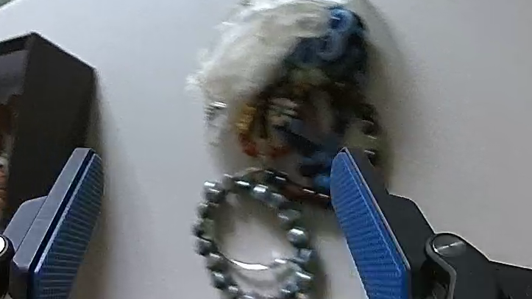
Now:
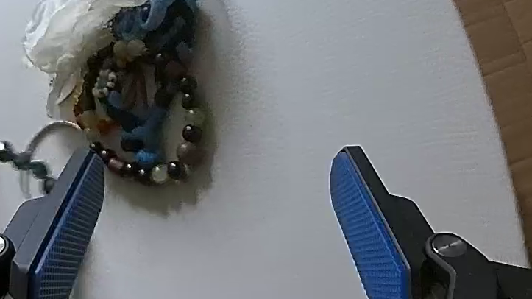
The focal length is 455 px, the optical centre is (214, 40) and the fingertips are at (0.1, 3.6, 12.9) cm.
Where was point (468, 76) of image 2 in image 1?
out of view
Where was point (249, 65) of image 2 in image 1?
[422, 94]
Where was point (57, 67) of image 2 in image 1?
[232, 95]
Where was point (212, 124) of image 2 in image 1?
[390, 149]
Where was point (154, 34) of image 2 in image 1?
[332, 64]
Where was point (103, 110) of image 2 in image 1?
[280, 137]
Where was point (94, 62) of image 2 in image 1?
[267, 91]
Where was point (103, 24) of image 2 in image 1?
[283, 54]
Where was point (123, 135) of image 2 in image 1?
[301, 161]
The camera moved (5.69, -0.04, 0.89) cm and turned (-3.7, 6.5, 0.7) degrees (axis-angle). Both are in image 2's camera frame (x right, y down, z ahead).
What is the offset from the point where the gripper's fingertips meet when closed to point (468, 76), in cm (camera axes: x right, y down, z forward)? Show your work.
Same point in image 1: out of view, so can't triangulate
Depth ~ 14.9 cm
Right of the camera ~ 9.4 cm
Down from the camera ~ 1.3 cm
From the fingertips = (right, down, depth) - fingertips = (9.4, 1.3, 14.9) - (0.1, 3.6, 12.9) = (9.3, -2.3, 2.0) cm
Between the fingers? no
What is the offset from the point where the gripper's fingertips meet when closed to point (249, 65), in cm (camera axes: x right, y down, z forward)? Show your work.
Same point in image 1: (422, 94)
Lens distortion: too large to triangulate
Depth ~ 19.1 cm
Right of the camera = (x - centre x) * depth / focal length = (249 - 214) * 19.1 / 455 = 1.5 cm
Down from the camera = (y - centre y) * depth / focal length = (65 - 40) * 19.1 / 455 = 1.0 cm
From the fingertips = (right, down, depth) - fingertips = (1.5, 1.0, 19.1) - (0.1, 3.6, 12.9) = (1.4, -2.6, 6.2) cm
Between the fingers? no
